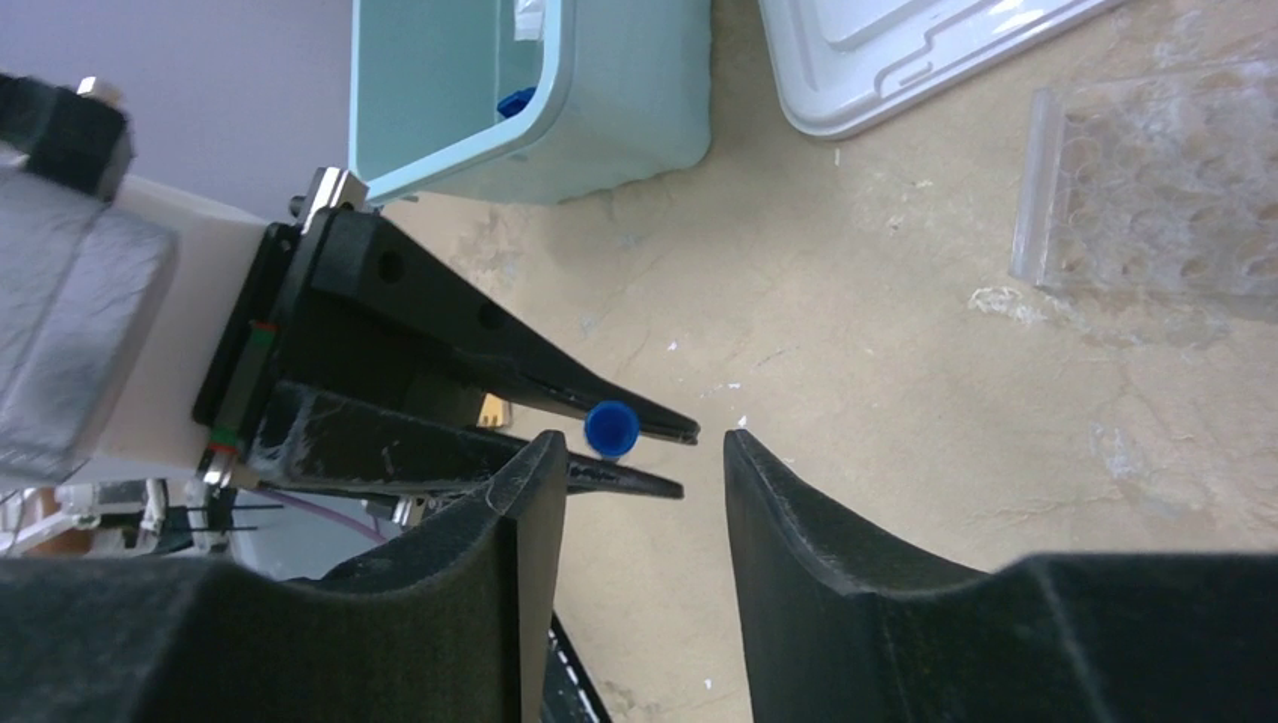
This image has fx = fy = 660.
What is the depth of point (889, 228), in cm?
33.1
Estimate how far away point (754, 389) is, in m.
0.385
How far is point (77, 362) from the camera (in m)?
0.096
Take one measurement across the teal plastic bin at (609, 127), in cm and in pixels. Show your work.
True size: about 22.8 cm
Edges: (351, 101), (709, 101)
Size in pixels = 709 - 351 = 358 px
